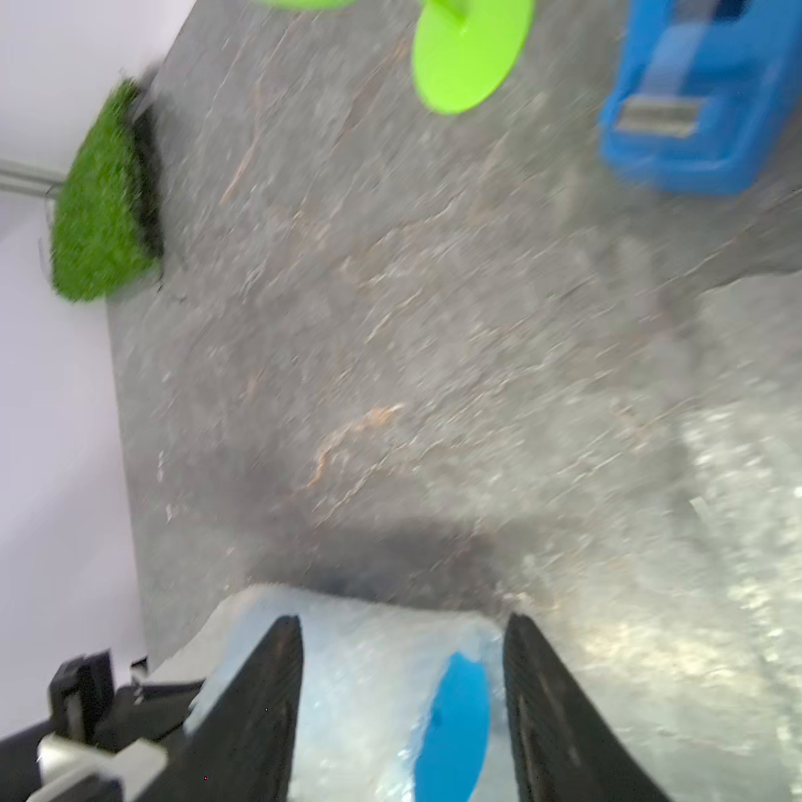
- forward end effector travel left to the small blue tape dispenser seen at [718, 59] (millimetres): 109
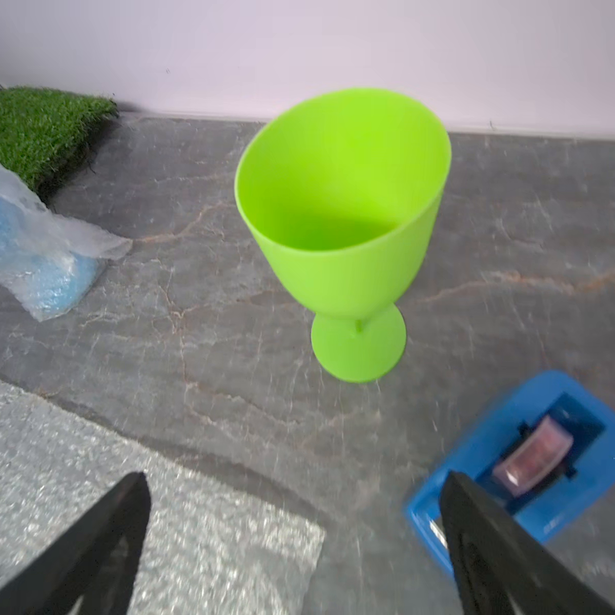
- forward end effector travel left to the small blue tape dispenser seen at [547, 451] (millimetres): 58
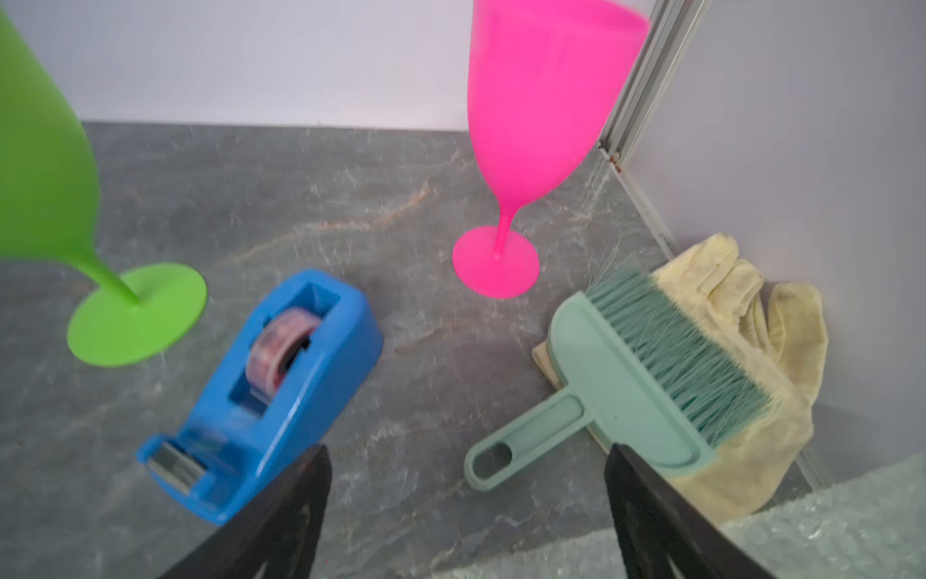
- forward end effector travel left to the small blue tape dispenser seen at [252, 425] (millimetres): 47
